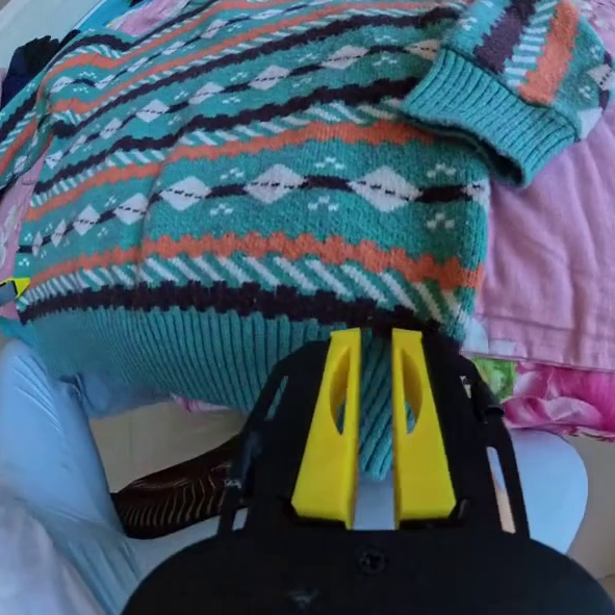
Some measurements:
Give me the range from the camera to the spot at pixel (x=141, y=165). 212 millimetres
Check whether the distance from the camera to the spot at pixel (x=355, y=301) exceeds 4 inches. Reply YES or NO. YES
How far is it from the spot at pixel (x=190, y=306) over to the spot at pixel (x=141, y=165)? 139 millimetres
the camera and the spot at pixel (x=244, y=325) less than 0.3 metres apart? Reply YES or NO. YES
